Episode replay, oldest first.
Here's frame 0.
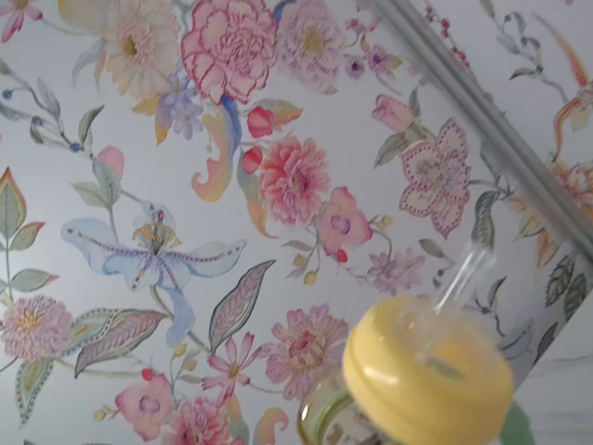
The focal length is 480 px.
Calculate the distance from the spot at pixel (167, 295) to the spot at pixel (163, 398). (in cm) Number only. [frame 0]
15.0
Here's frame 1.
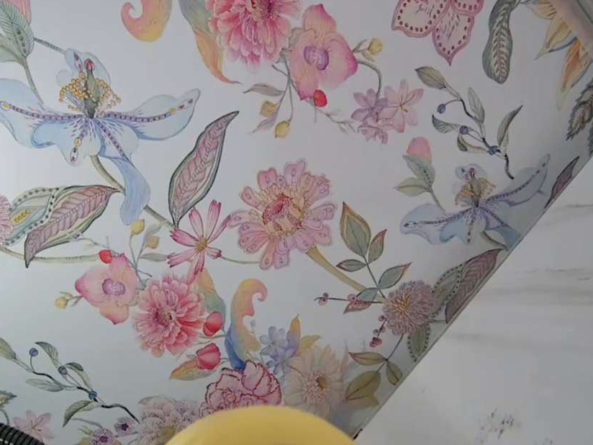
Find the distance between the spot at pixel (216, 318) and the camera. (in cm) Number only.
71.4
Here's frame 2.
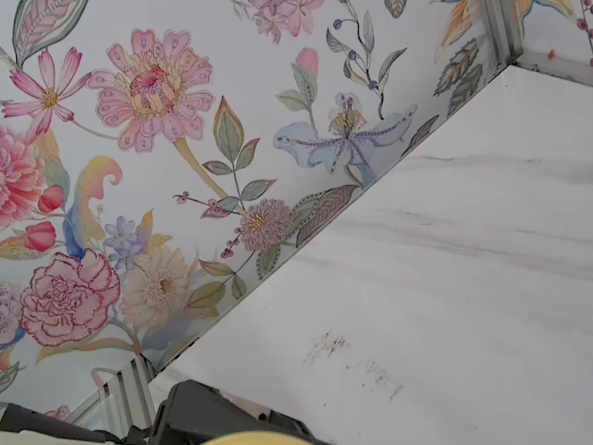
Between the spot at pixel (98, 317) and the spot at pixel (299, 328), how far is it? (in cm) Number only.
31.6
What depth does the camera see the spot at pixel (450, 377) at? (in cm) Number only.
49.6
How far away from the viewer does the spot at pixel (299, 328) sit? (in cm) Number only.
63.6
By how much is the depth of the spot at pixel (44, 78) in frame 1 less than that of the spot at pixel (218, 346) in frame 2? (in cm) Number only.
9.2
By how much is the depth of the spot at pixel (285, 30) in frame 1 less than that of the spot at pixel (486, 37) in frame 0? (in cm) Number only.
11.4
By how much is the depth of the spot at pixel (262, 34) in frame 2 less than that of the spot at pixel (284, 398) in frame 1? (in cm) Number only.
11.9
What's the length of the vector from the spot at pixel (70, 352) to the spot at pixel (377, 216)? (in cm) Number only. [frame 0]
52.3
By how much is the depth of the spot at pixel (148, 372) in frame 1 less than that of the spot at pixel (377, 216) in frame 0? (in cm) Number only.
10.9
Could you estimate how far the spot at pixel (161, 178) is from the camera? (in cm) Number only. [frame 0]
73.1
